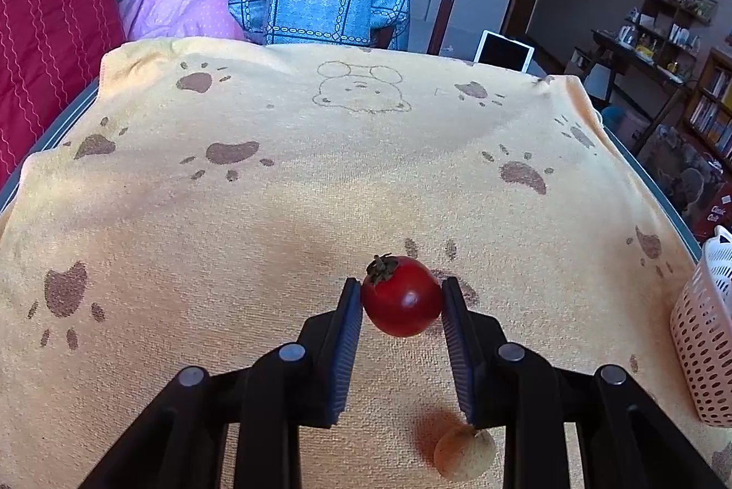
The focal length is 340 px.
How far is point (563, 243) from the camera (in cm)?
24.4
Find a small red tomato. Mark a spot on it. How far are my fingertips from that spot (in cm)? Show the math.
Where the fingertips would meet: at (400, 289), depth ≈ 13.1 cm
Small red tomato: at (399, 293), depth ≈ 11.3 cm
Forward = object depth − fingertip depth = 11.3 − 13.1 = -1.8 cm
Right of the fingertips ≈ 0.0 cm
Down from the fingertips ≈ -0.3 cm
Distance = √(forward² + right² + down²) = √((-1.8)² + 0.0² + (-0.3)²) = 1.8 cm
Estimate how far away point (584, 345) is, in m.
0.185
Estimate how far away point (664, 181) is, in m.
1.551
